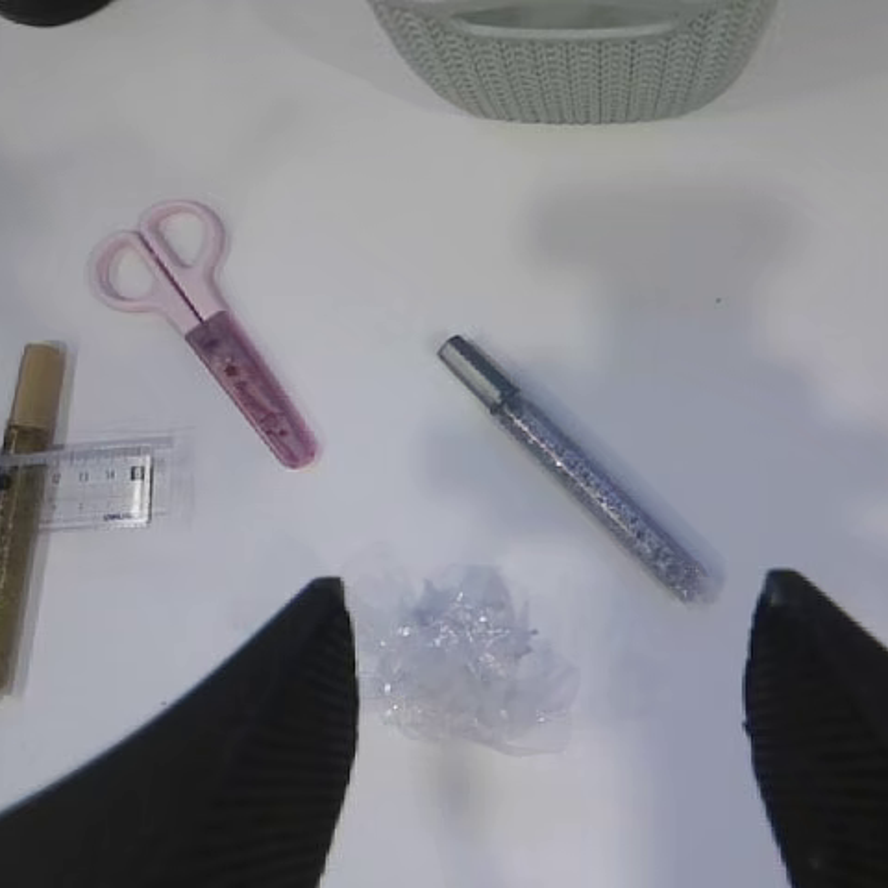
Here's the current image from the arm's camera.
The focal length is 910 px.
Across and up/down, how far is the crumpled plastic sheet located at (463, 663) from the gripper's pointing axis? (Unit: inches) To line the gripper up with the crumpled plastic sheet located at (463, 663) in its own frame, it should move 1.1 inches left and 5.5 inches down.
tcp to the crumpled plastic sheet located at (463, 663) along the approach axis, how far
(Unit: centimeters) The along-axis distance from the fingertips to the crumpled plastic sheet located at (463, 663) works out to 15.6 centimeters.
